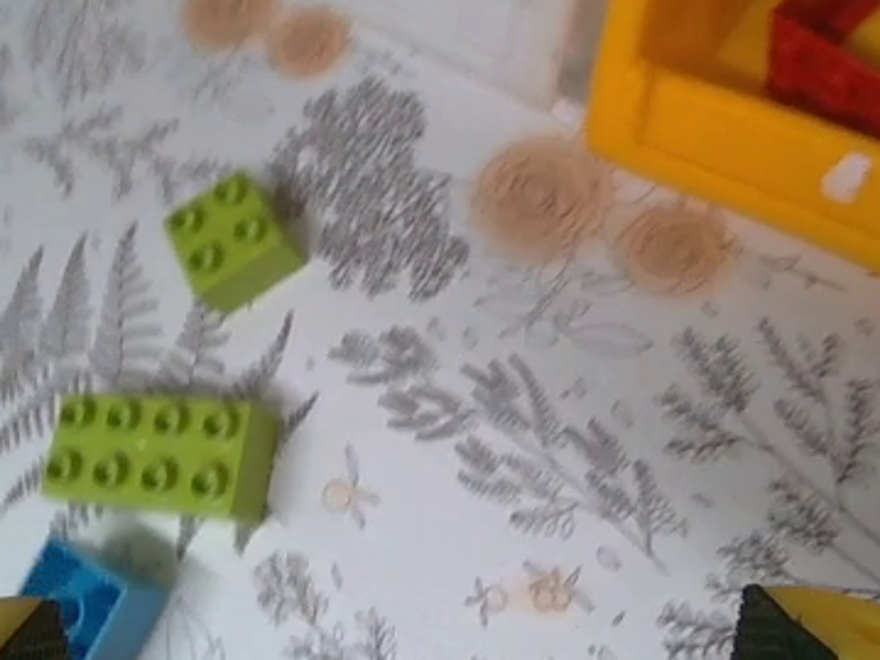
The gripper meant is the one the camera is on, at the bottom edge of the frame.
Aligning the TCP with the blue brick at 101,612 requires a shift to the left.
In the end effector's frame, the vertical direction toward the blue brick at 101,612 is down.
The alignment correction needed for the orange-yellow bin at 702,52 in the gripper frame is 9 cm to the right and 1 cm up.
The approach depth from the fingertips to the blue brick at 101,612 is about 13 cm.
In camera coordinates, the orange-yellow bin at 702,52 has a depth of 27 cm.
